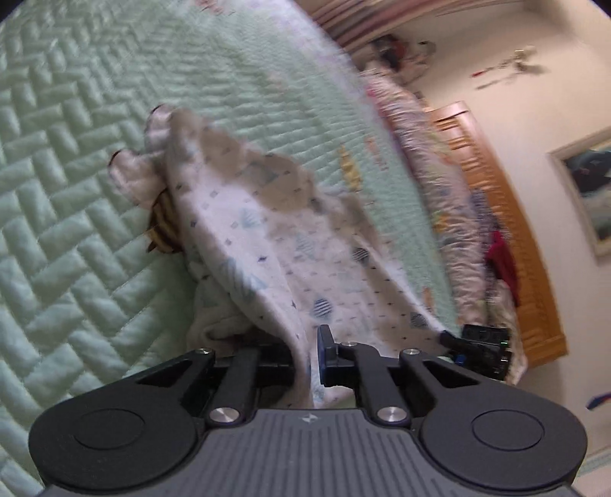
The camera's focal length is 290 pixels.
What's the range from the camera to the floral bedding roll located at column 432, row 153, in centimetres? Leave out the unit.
114.1

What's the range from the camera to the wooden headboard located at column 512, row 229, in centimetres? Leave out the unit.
127.5

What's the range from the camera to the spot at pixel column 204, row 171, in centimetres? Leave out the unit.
15.8

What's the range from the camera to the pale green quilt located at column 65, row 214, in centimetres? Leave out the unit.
9.5

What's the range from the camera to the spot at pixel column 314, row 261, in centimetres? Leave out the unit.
22.3

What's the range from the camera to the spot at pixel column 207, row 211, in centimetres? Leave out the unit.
14.6

